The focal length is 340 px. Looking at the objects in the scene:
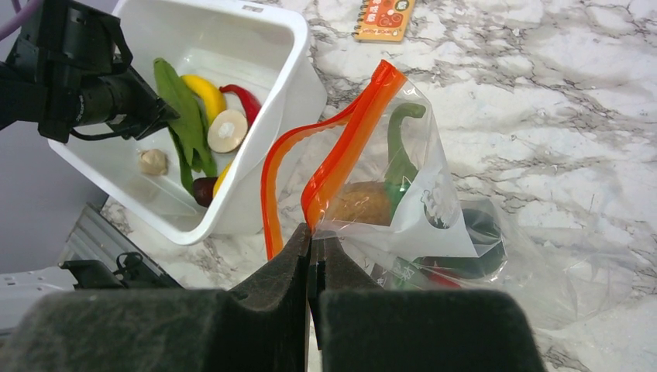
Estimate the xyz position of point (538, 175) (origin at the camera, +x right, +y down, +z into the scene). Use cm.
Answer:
(24.6, -1.5, 39.4)

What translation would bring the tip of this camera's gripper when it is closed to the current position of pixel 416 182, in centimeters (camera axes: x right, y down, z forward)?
(4.7, -2.1, 0.9)

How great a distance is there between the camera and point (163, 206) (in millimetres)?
520

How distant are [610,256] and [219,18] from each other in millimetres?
578

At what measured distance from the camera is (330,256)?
10.2 centimetres

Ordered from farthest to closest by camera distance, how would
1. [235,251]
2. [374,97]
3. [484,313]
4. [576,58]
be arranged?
[235,251]
[576,58]
[374,97]
[484,313]

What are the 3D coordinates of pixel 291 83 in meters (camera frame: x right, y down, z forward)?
(-0.048, -0.129, 0.411)

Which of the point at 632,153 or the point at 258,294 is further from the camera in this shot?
the point at 632,153

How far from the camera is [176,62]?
683 millimetres

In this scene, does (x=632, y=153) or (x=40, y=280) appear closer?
(x=632, y=153)

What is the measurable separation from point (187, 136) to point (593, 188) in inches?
22.26

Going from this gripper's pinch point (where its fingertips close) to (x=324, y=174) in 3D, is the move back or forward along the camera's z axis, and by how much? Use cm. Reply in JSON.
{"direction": "back", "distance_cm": 1.8}

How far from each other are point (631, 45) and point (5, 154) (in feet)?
3.064

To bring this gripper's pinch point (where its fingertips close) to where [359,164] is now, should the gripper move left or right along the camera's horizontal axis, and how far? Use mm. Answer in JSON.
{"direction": "right", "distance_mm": 19}

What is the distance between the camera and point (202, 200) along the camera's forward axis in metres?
0.533

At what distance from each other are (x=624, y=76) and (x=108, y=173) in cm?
70.9

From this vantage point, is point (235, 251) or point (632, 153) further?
point (235, 251)

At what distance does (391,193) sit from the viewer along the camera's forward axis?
154 millimetres

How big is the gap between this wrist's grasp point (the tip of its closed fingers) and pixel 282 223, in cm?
37.2

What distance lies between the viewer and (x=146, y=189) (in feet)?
1.906

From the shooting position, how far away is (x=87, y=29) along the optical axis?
1.054 feet

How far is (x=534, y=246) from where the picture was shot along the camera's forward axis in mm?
379

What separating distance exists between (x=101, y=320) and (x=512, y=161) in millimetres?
452

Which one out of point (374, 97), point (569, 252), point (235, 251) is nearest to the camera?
point (374, 97)

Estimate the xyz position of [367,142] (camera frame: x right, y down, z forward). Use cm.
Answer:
(1.6, -2.0, 14.6)

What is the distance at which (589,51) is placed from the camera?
40.6 centimetres

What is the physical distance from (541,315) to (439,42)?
0.379m
